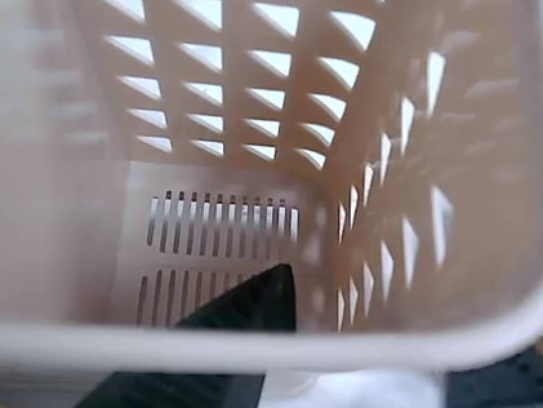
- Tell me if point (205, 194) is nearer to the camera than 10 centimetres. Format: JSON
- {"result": false}
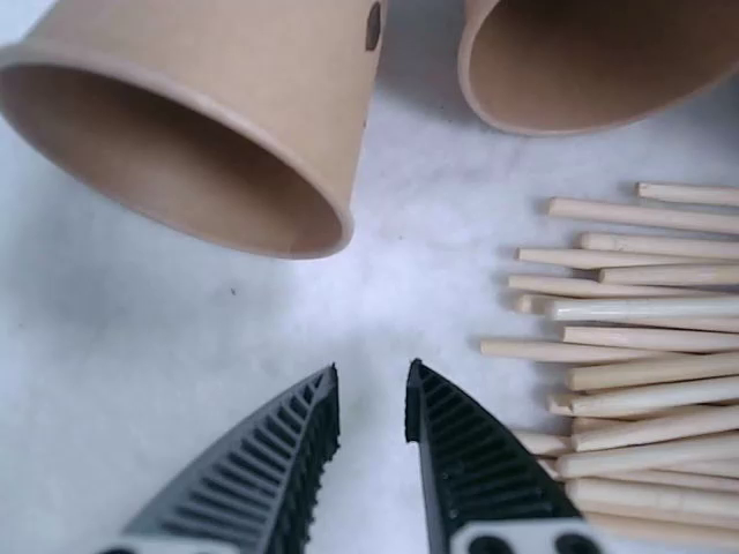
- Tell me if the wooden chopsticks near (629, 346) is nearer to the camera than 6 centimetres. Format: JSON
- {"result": false}
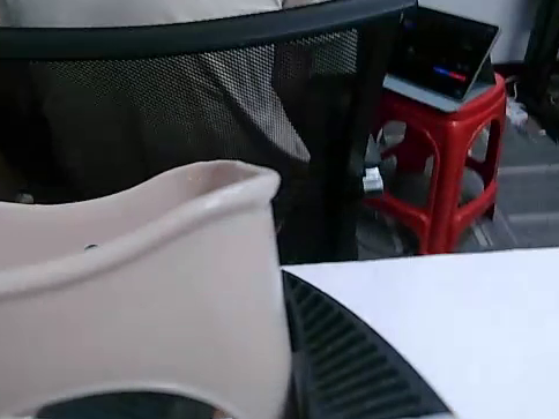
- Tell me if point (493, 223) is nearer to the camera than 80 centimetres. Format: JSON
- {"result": false}
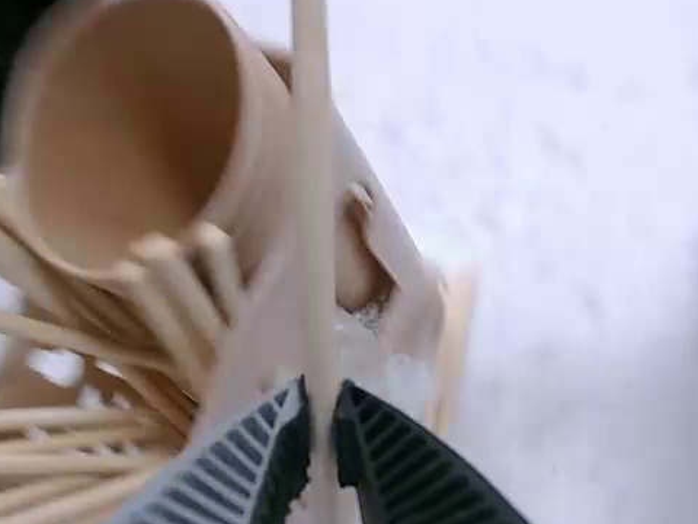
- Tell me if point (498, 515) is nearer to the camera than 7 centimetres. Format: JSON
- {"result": false}
